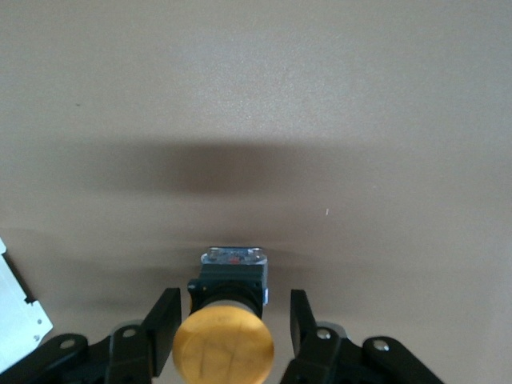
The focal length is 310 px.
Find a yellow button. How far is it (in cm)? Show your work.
Pixel: (222, 346)
Edges: (174, 344), (273, 344)
Span in pixels = 273 - 174 = 99 px
Real span ≈ 3.7 cm
Distance from the camera = focal length * real span / span in pixels = 310 * 3.7 / 99 = 11.6 cm
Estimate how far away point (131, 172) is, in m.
0.18
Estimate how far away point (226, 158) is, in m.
0.18
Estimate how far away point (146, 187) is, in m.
0.18
